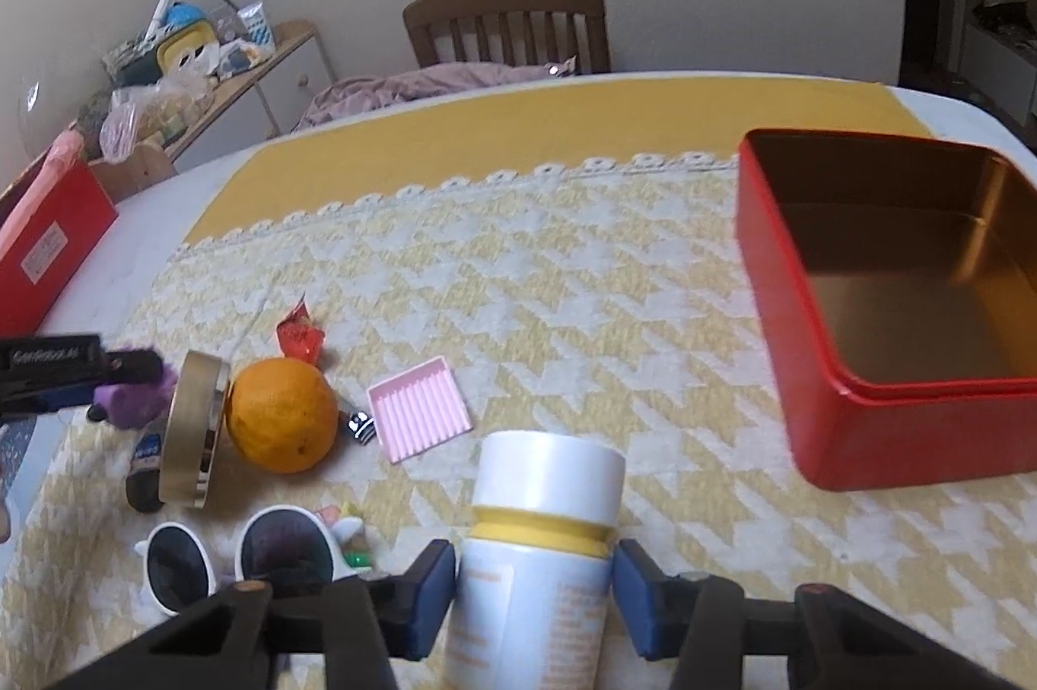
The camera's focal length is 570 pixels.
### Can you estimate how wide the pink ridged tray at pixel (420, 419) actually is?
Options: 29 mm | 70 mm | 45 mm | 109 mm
45 mm

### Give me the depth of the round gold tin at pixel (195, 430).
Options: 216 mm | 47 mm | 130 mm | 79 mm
216 mm

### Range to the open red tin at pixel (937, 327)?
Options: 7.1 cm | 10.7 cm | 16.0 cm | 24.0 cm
24.0 cm

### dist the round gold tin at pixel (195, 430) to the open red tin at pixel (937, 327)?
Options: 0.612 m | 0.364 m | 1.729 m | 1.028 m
0.364 m

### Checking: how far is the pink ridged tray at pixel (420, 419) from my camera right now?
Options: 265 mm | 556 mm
265 mm

